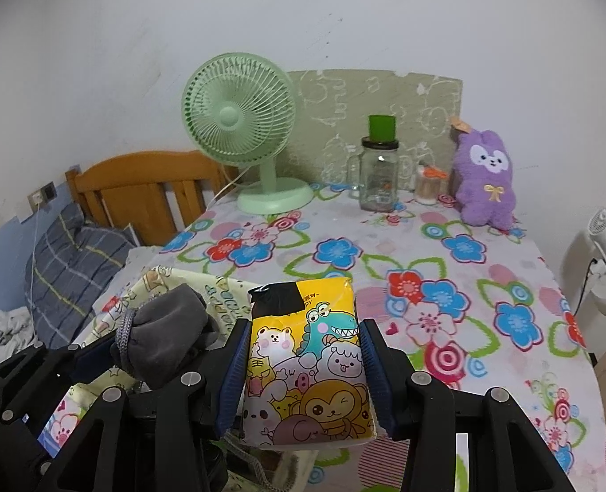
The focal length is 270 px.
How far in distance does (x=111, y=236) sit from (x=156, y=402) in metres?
1.02

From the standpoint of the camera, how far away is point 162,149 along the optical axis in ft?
2.44

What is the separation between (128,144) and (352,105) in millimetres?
751

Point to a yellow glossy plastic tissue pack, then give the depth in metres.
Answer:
(307,366), 0.095 metres

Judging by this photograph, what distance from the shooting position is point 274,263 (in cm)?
41.0

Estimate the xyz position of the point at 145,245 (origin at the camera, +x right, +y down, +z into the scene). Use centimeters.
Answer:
(-62.7, -0.7, 95.9)

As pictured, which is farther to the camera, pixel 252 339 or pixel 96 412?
pixel 252 339

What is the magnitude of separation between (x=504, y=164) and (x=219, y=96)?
55.6 centimetres

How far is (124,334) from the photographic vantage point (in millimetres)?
113

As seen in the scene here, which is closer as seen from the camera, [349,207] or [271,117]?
[271,117]

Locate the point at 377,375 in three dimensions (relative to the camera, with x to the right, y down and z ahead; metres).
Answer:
(0.025, 0.043, 0.081)

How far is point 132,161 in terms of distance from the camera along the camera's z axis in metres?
0.76

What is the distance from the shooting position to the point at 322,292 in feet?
0.38

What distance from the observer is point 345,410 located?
8.1 centimetres

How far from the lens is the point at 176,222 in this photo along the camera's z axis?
0.89 meters

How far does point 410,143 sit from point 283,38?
386 mm

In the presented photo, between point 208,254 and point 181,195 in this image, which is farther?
point 181,195

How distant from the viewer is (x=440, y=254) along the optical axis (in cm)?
39.5
